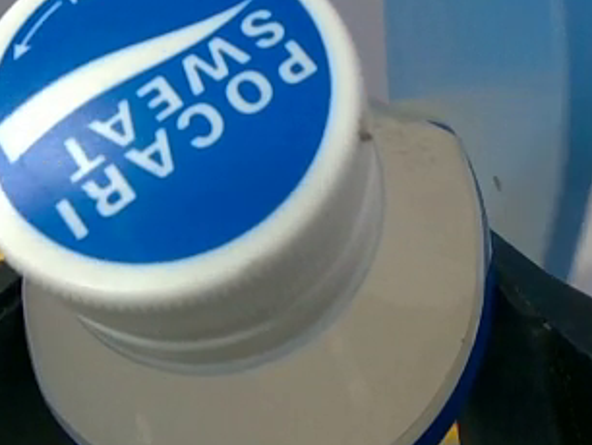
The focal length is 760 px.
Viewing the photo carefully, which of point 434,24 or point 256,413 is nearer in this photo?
point 256,413

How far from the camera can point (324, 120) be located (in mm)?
65

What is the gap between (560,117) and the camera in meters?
0.168

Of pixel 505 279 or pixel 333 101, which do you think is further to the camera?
pixel 505 279

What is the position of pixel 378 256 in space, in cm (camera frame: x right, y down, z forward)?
(1.0, 0.4, 9.5)

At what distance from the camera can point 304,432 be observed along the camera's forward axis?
0.094 meters

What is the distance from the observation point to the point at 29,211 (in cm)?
6.6

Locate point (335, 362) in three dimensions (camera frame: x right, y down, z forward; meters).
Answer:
(0.005, 0.016, 0.093)

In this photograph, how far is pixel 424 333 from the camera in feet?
0.311

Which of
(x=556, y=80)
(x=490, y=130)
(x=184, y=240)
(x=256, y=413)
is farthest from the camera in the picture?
(x=490, y=130)

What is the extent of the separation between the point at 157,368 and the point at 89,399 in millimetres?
13

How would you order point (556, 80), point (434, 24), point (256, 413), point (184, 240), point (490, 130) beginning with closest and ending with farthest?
point (184, 240)
point (256, 413)
point (556, 80)
point (490, 130)
point (434, 24)

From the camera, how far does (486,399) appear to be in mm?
105

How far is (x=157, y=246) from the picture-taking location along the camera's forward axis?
6.3 centimetres

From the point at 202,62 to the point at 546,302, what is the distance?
0.172 feet

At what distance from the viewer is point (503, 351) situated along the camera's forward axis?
9.5 centimetres

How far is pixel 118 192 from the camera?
0.212 feet

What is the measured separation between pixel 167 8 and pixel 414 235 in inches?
1.76

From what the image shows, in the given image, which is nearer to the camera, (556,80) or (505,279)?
(505,279)

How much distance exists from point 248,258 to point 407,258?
3.9 cm

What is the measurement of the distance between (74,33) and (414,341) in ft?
0.175

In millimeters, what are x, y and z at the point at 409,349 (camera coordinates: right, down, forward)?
(14, 15, 94)
